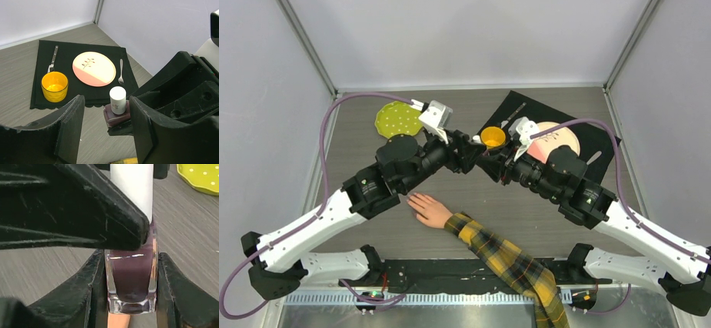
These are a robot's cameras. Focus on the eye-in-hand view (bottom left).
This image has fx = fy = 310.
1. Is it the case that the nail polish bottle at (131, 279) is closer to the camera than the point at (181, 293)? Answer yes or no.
no
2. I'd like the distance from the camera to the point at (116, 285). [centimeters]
Maybe 11.5cm.
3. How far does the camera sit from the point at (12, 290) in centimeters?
56.3cm from the camera.
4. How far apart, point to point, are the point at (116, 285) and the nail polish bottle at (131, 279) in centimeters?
Approximately 0.6cm.
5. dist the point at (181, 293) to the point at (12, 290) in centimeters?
It's about 51.4cm.
